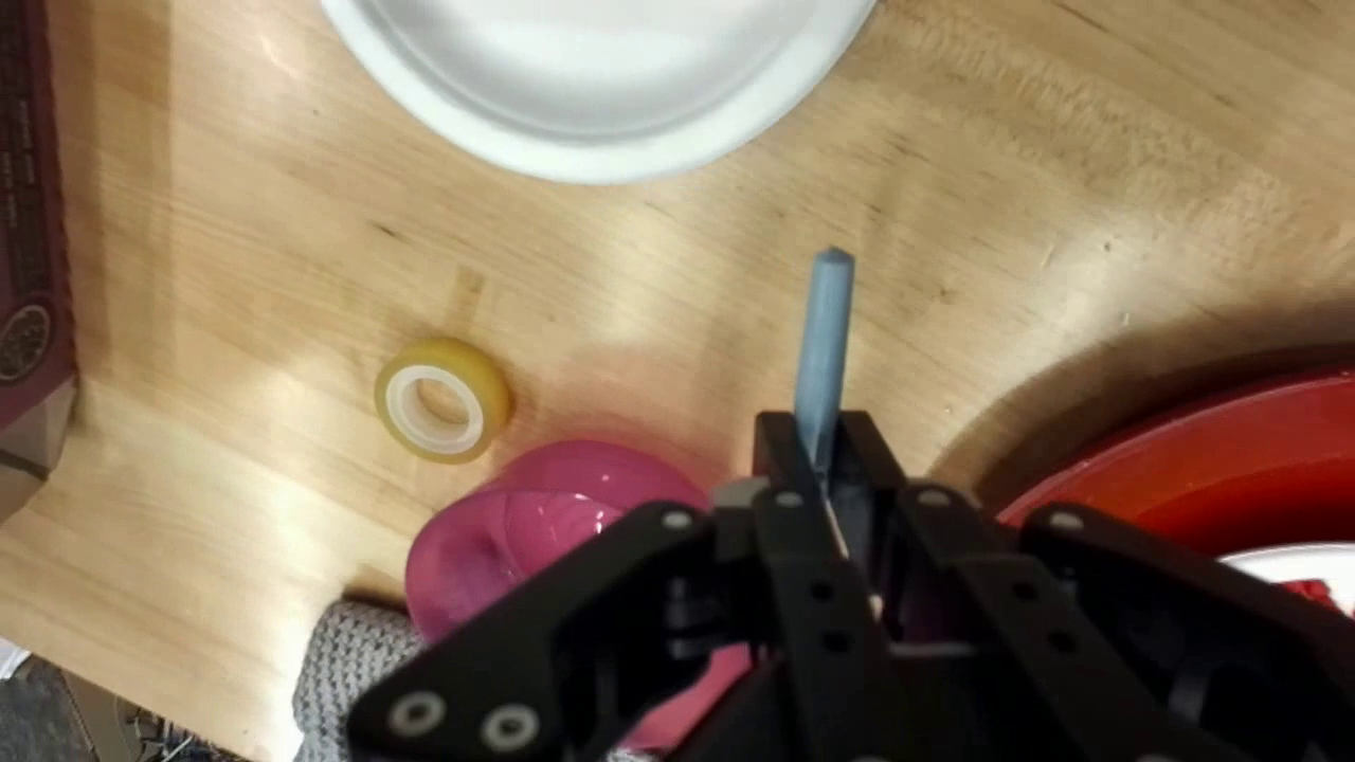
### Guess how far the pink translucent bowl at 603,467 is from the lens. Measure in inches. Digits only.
10.1

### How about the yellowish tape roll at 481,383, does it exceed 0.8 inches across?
Yes

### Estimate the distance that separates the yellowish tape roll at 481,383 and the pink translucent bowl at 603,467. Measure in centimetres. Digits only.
5.2

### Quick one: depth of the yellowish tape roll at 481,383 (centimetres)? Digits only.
26.5

